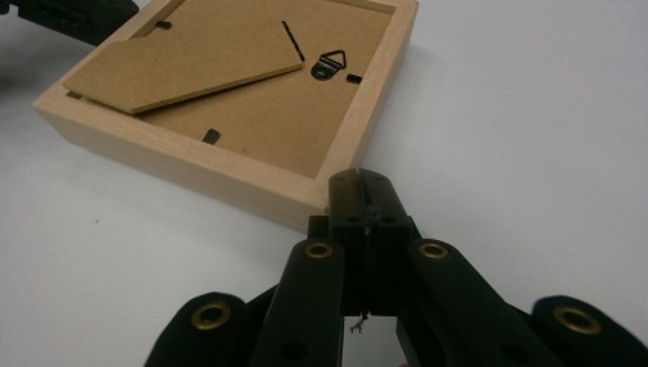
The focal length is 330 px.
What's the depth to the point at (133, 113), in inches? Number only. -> 4.3
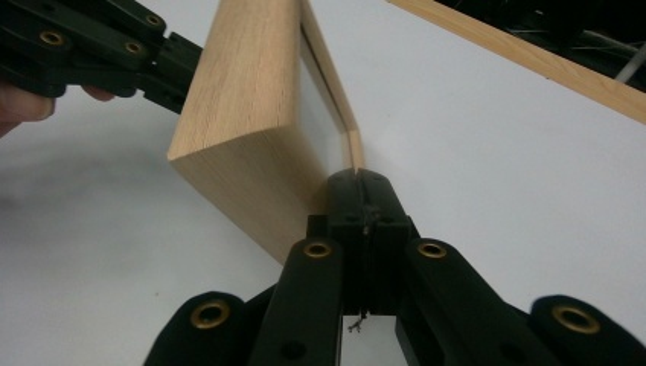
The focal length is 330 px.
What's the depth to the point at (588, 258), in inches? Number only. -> 7.4
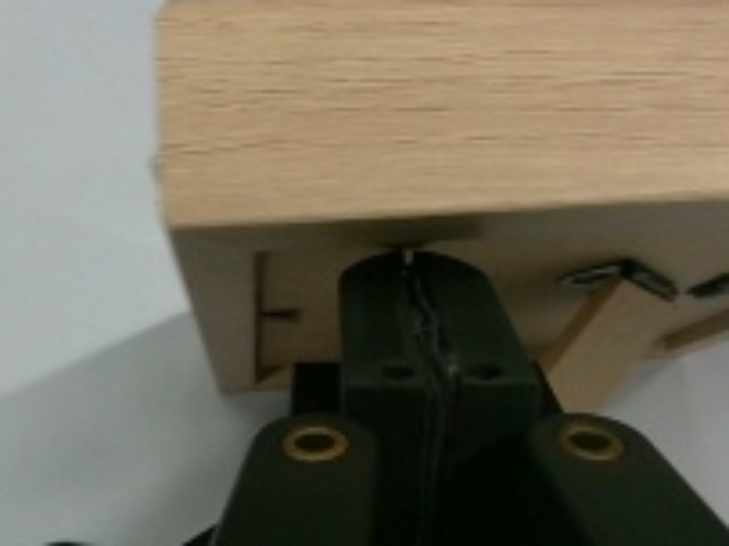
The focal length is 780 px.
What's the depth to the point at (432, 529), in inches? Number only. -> 2.9
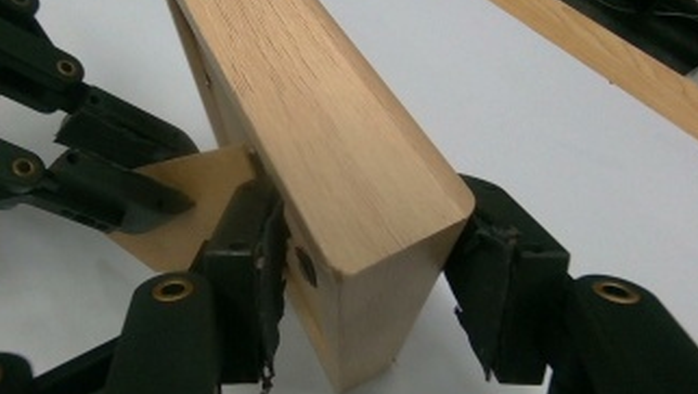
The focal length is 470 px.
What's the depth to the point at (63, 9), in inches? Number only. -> 10.6
